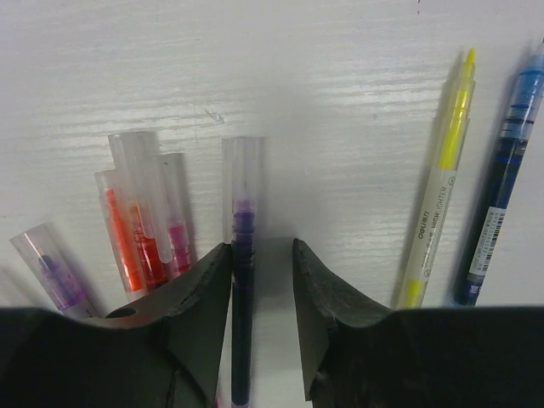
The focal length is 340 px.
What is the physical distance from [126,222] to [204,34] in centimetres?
8.4

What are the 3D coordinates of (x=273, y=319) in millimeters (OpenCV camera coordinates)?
(0, 53, 158)

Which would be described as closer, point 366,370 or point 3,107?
point 366,370

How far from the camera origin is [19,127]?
0.140 meters

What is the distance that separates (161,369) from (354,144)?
0.111 metres

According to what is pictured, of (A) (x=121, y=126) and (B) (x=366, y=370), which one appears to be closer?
(B) (x=366, y=370)

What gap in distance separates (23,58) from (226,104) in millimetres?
84

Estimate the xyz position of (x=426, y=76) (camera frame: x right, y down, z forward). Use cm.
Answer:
(6.1, -5.1, 13.3)

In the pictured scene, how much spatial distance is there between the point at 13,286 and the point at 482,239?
212 millimetres

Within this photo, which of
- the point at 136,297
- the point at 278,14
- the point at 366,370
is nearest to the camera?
the point at 366,370

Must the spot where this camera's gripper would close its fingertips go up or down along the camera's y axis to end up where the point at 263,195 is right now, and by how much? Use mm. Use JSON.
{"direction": "up", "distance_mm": 24}

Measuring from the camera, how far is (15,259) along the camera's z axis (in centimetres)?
15.4

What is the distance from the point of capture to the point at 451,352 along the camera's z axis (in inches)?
1.28

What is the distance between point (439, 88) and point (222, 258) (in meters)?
0.108

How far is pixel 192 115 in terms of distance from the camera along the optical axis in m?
0.137

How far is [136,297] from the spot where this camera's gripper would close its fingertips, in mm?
61

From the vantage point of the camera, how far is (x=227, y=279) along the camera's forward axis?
129 millimetres

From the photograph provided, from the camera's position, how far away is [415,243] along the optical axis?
0.145 m

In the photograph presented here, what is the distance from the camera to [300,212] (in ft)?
0.479

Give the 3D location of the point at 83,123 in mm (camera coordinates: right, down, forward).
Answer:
(-79, -34, 139)

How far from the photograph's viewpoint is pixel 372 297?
0.507ft

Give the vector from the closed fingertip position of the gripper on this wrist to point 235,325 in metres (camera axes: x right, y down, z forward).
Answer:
(-0.012, 0.035, 0.004)

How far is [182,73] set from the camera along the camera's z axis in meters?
0.134

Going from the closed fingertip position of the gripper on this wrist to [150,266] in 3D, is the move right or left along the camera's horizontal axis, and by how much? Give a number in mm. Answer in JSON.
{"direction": "left", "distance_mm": 49}

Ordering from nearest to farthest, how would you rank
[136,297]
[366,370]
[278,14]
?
1. [366,370]
2. [278,14]
3. [136,297]
